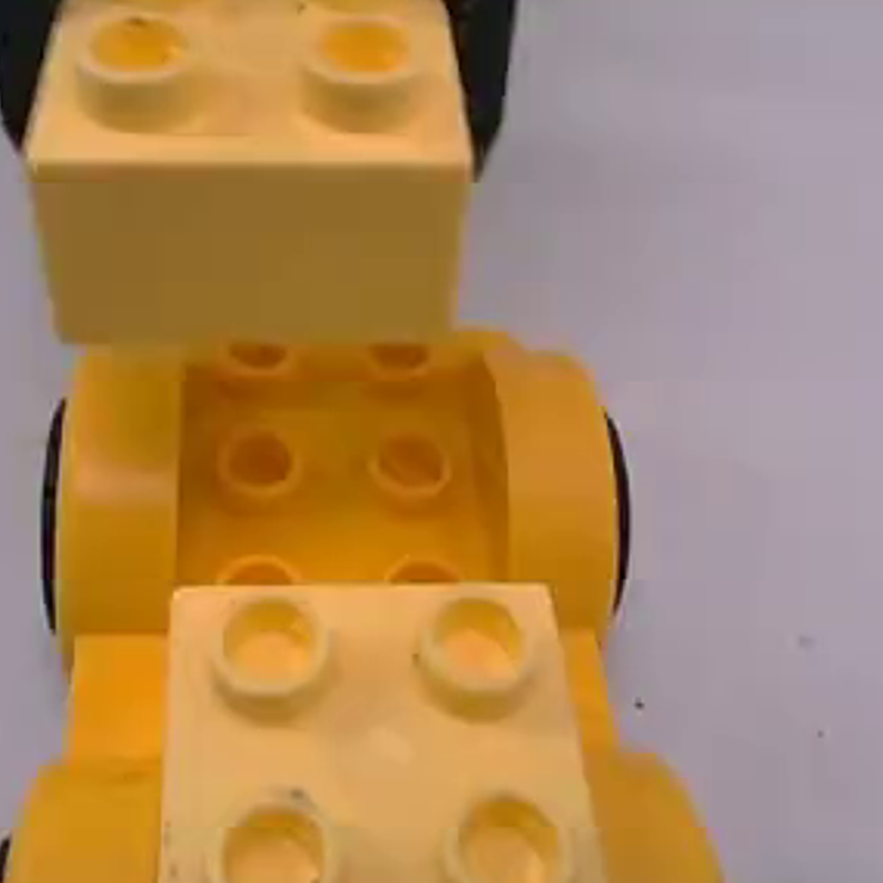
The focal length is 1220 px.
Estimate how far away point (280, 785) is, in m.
0.088
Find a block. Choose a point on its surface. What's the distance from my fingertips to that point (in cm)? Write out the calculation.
Where the fingertips would meet: pixel (372, 742), depth ≈ 9.5 cm
Block: pixel (246, 150), depth ≈ 8.7 cm
Forward = object depth - fingertip depth = 8.7 - 9.5 = -0.8 cm
Right of the fingertips ≈ -0.9 cm
Down from the fingertips ≈ -4.5 cm
Straight-line distance = √(forward² + right² + down²) = √((-0.8)² + (-0.9)² + (-4.5)²) = 4.7 cm
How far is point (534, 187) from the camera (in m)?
0.203
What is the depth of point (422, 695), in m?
0.094
